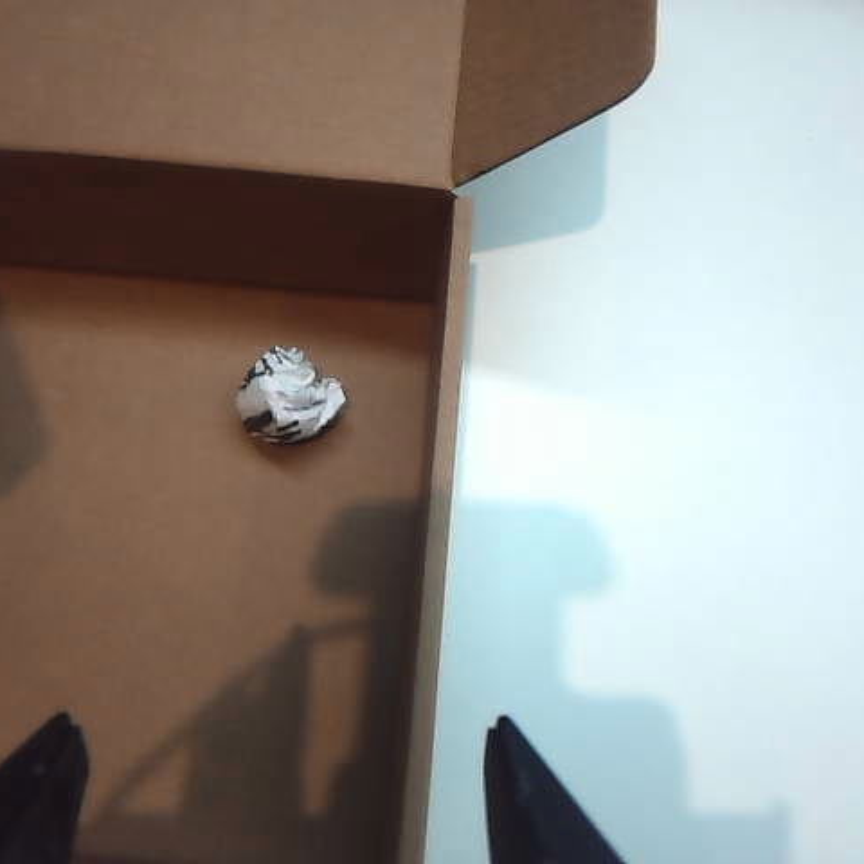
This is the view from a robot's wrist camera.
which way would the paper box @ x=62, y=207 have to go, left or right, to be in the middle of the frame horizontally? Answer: Right
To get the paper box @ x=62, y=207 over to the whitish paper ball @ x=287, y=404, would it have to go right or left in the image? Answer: Right
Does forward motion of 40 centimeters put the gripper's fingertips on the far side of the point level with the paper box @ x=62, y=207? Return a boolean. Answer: True
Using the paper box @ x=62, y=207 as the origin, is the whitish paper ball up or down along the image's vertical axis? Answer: Down
